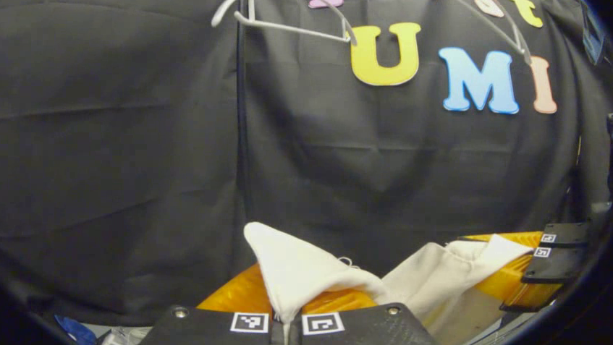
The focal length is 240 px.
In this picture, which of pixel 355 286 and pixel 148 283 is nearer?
pixel 355 286

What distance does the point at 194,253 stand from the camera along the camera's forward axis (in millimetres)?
730

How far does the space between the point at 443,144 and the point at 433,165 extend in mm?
94

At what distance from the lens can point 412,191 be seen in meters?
0.78

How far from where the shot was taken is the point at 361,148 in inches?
31.77

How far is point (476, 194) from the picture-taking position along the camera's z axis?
673mm

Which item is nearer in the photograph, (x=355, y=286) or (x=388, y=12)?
(x=355, y=286)

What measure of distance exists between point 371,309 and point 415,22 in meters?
1.07

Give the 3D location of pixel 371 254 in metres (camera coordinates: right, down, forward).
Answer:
(0.262, 0.378, 0.849)

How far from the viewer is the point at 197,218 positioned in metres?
0.75

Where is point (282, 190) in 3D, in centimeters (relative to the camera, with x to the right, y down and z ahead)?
(-8.8, 7.8, 86.0)

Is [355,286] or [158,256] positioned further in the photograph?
[158,256]

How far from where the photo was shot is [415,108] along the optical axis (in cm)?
74.6

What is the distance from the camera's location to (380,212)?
81.8 cm

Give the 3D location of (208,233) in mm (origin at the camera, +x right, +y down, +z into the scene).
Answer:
(-356, 270, 788)

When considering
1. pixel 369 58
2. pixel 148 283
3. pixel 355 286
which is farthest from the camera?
pixel 369 58

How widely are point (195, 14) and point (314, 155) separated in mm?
819

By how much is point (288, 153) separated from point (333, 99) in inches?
11.12

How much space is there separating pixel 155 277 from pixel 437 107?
1.20m

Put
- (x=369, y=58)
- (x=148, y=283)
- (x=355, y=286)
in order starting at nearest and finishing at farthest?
(x=355, y=286), (x=148, y=283), (x=369, y=58)

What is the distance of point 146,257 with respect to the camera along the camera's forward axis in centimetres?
57.1

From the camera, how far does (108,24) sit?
1.163ft

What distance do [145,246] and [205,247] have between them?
24.1 centimetres
